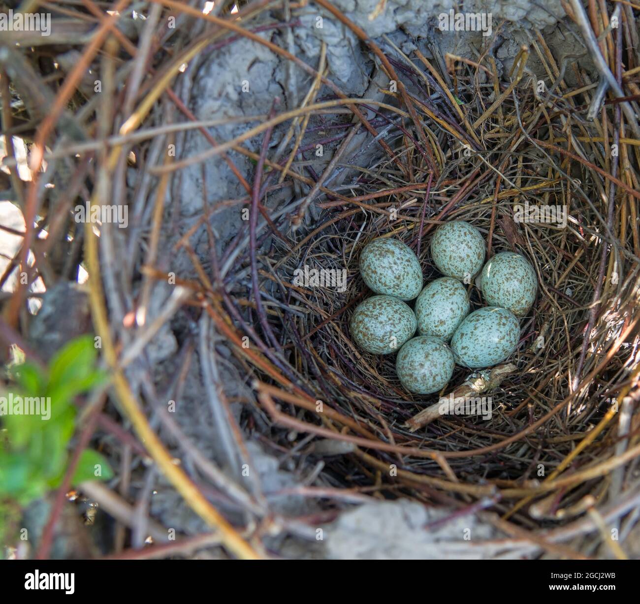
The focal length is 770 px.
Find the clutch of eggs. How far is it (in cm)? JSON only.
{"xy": [441, 305], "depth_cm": 34.2}
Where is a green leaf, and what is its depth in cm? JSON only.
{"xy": [74, 362], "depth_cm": 23.0}
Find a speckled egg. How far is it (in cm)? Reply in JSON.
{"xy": [486, 337], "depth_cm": 33.0}
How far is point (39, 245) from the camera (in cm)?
26.0
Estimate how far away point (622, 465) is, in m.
0.253
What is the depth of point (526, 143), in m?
0.352
